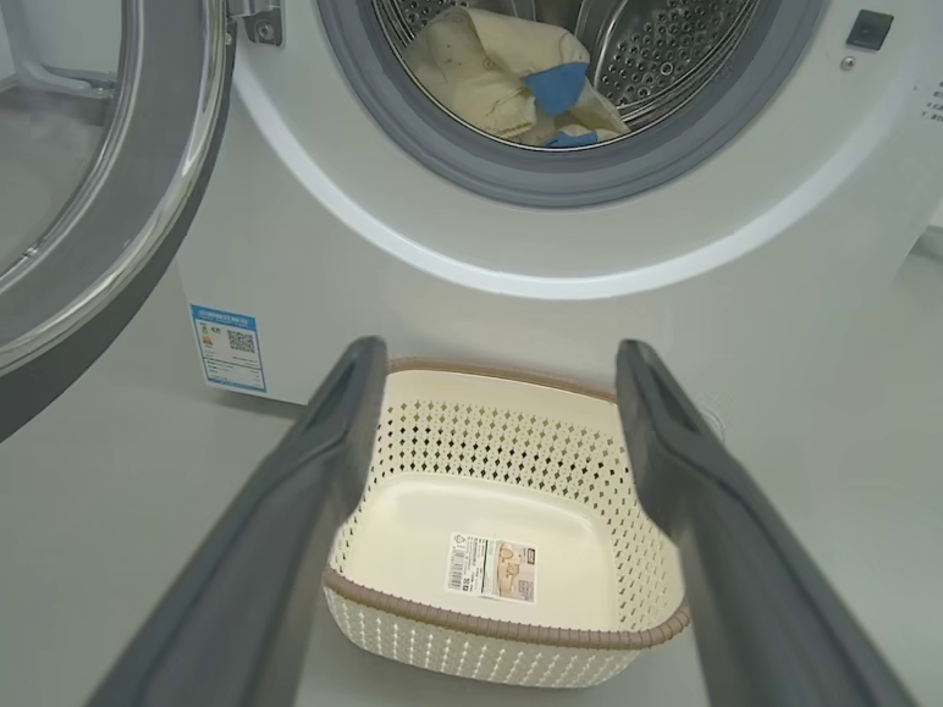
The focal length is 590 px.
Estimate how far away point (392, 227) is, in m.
0.50
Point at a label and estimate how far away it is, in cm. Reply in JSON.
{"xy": [225, 329], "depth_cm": 57.5}
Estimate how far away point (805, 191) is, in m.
0.42
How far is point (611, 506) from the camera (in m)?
0.57
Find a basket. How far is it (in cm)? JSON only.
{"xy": [502, 573], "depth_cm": 52.5}
